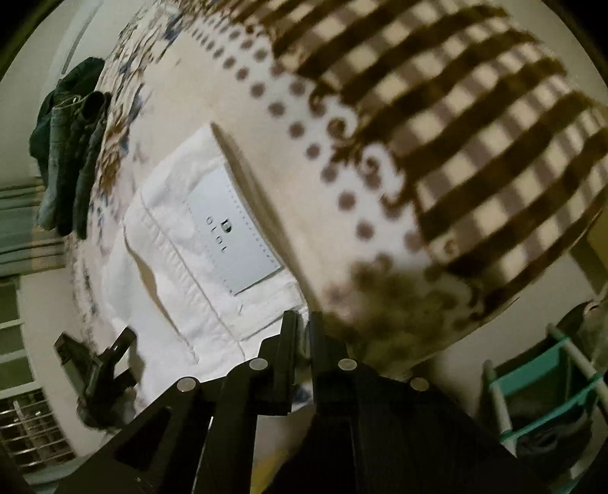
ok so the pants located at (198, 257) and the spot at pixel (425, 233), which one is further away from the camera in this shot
The pants located at (198, 257)
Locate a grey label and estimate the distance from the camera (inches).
(231, 231), 4.7 inches
